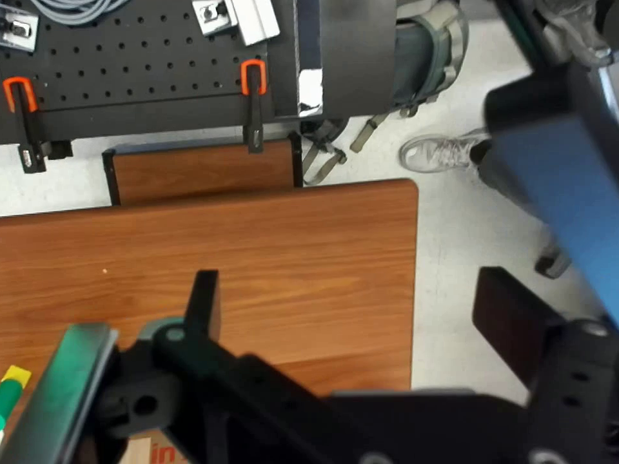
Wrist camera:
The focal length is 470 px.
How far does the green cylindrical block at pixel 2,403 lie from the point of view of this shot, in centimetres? about 52.6 centimetres
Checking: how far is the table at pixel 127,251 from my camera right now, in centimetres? about 57.3 centimetres
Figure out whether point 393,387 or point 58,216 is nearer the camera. point 58,216
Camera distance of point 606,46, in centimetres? about 122.0 centimetres
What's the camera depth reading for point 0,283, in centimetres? about 55.4 centimetres
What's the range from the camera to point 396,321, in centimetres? about 67.6 centimetres
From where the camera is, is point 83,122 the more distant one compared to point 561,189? yes
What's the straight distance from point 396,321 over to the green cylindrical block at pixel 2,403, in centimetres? about 50.9 centimetres
